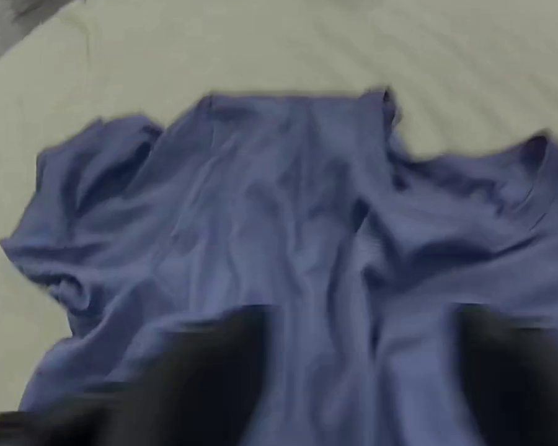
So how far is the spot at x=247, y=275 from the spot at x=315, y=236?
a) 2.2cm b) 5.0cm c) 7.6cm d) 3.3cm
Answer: b
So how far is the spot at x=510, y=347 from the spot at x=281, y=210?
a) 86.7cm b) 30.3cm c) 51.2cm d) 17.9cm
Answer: d
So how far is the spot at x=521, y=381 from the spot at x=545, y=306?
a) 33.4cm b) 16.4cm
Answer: b
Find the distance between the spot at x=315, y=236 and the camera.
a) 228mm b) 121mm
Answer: a
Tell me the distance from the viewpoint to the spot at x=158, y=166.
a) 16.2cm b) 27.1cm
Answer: b
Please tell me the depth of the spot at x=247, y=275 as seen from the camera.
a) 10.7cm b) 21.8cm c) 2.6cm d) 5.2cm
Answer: b
